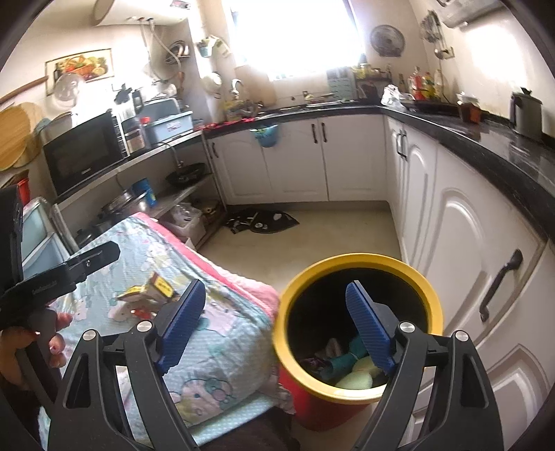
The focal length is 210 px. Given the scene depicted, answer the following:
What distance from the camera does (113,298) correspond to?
330mm

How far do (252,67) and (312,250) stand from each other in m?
1.662

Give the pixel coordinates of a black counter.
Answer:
(486, 142)

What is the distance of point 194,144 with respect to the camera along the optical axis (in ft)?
4.963

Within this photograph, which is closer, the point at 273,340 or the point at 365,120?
the point at 273,340

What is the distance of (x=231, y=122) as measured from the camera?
54.34 inches

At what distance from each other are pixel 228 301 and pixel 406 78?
186.5cm

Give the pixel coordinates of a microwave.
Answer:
(83, 153)

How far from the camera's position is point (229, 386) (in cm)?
19.9

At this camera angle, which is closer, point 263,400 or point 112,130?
point 263,400

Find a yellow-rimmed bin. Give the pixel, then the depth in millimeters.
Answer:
(361, 265), 378 millimeters

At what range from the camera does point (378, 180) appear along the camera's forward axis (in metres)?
1.257

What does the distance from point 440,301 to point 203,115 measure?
2013mm

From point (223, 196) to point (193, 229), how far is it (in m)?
0.487

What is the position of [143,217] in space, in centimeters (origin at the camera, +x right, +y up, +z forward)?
(-50.1, 3.8, 69.2)

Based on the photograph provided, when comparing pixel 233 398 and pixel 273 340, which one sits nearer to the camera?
pixel 233 398

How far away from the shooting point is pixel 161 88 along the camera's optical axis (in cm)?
135.6

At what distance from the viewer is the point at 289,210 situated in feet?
5.373

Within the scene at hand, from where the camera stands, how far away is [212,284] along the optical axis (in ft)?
1.087

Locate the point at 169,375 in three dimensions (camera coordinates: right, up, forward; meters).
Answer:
(-0.135, -0.188, 0.197)
